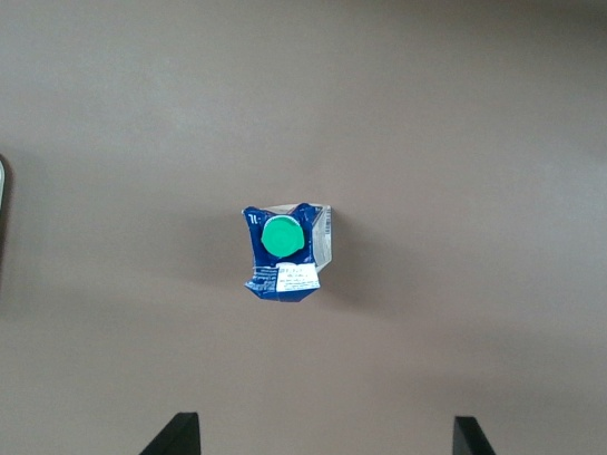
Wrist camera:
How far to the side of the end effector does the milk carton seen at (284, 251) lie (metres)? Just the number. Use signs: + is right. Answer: -0.049
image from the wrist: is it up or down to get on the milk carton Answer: up
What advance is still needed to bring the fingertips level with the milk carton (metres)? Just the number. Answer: 0.200
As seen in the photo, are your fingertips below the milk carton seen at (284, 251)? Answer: yes
